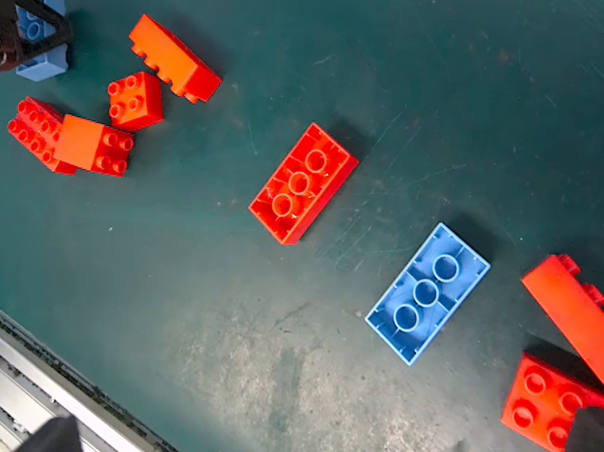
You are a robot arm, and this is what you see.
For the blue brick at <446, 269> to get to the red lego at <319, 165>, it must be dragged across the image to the left.
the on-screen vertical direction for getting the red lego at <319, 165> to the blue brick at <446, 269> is down
